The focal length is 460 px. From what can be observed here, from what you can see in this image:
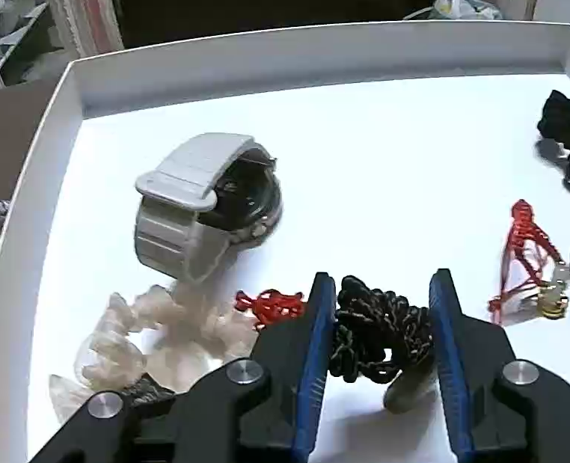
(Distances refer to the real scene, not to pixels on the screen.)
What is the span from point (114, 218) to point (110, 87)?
9.4cm

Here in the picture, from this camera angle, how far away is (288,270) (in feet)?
0.615

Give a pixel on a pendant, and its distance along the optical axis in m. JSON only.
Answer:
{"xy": [376, 340], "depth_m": 0.122}

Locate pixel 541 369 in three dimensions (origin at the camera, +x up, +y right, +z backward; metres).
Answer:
(-0.028, 0.047, -0.075)

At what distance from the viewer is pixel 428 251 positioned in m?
0.187

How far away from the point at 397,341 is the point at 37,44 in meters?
2.172

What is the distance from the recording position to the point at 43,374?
16.1 cm

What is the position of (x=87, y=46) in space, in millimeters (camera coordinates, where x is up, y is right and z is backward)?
(583, -692, -1370)

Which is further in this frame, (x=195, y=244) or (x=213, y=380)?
(x=195, y=244)

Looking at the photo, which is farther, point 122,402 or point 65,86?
point 65,86

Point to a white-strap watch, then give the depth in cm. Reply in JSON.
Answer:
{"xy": [200, 206], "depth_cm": 14.3}

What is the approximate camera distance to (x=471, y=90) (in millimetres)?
257

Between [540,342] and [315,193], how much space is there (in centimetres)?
11.8

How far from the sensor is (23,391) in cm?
15.3

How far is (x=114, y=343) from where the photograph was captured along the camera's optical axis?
0.451ft

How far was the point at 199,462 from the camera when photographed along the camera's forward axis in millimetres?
64

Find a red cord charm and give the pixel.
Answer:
[531, 265]

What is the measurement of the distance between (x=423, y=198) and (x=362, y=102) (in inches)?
3.02

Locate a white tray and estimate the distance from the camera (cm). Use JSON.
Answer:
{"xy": [28, 176], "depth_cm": 19.0}

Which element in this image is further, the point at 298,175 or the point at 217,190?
the point at 298,175

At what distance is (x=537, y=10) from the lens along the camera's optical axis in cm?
133.6

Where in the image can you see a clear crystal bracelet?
(133,340)
